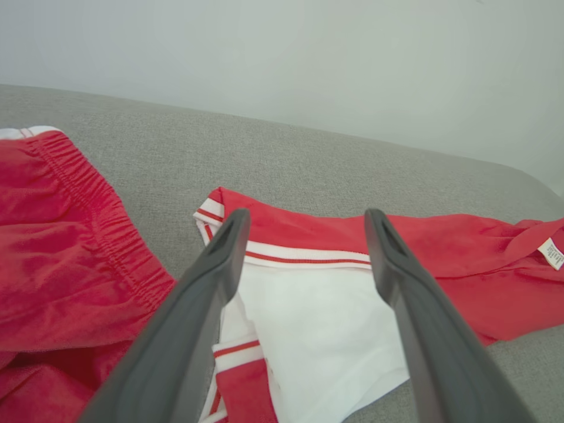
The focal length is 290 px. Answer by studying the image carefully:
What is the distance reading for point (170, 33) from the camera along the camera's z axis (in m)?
0.39

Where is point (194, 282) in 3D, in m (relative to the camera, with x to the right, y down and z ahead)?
(-0.023, 0.019, 0.077)

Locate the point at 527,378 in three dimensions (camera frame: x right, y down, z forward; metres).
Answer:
(0.193, 0.132, 0.209)

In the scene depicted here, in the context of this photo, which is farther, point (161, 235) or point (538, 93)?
point (538, 93)

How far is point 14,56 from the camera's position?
0.37 metres

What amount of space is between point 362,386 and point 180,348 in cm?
13.7

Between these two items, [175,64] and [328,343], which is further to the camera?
[175,64]

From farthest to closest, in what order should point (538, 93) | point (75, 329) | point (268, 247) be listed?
1. point (538, 93)
2. point (268, 247)
3. point (75, 329)

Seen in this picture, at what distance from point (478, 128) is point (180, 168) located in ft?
2.15

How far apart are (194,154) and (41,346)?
20.0 cm

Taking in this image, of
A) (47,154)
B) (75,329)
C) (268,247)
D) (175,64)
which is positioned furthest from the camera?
(175,64)

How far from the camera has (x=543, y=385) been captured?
20.9 cm

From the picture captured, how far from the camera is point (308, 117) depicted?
527 millimetres

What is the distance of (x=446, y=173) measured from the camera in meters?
0.38

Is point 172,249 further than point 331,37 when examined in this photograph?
No

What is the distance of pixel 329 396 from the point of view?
0.501ft

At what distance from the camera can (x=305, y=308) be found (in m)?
0.18

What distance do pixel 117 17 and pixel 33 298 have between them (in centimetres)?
39.9

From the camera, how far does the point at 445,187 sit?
0.36m

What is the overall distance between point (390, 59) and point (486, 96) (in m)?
0.25

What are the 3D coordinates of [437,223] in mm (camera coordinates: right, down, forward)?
(148, 11, 262)

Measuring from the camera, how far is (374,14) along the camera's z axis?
0.42 metres

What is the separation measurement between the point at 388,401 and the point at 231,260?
165mm
